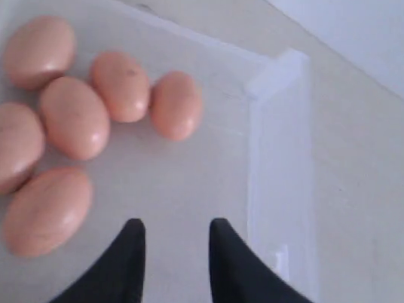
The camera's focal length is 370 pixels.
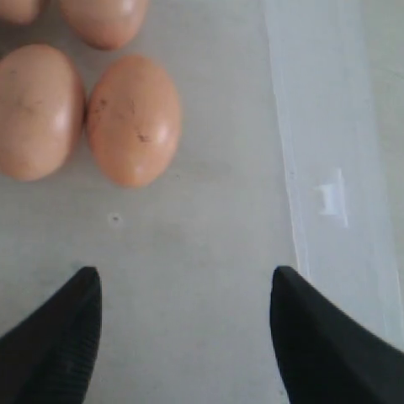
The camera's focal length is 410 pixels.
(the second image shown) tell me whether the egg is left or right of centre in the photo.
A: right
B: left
B
